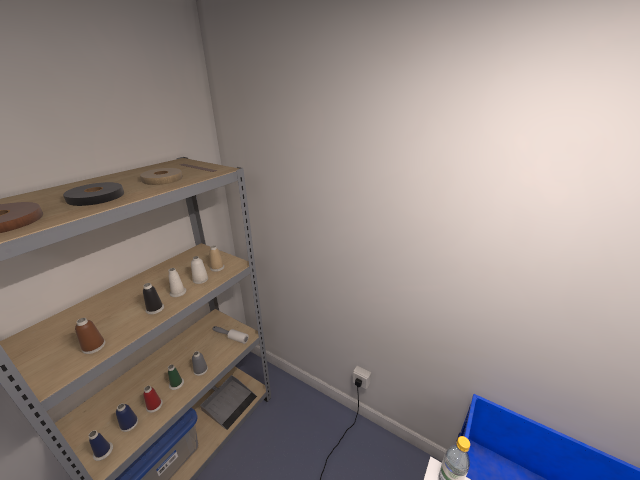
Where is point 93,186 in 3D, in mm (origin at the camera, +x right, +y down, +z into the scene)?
(-737, -174, 988)

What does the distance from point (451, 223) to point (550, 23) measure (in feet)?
1.99

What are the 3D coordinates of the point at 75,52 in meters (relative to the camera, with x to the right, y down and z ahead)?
(-0.832, -0.638, 1.034)

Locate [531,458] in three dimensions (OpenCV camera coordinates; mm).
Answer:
(888, 918, 1276)

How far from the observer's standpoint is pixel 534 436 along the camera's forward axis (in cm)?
122.6

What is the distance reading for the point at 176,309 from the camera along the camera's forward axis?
1.19 metres

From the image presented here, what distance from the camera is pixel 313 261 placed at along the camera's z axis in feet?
5.18

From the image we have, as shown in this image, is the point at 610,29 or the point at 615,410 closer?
the point at 610,29

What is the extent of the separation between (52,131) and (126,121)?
9.89 inches

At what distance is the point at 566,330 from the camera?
1049mm

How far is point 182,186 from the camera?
1065mm

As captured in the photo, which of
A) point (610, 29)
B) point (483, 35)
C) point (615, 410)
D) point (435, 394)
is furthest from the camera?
point (435, 394)

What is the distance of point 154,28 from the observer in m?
1.22

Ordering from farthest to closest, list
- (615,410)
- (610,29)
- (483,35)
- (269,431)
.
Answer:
(269,431)
(615,410)
(483,35)
(610,29)

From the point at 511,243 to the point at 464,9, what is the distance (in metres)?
0.73

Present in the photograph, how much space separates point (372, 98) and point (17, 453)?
191.7 centimetres

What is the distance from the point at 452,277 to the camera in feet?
3.93

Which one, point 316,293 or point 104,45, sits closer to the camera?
point 104,45

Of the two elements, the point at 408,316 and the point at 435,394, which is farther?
the point at 435,394

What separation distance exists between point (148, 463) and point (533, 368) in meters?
1.65

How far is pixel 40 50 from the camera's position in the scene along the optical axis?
961mm

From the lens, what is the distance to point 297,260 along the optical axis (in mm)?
1643

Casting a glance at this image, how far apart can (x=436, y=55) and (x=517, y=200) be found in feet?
1.71
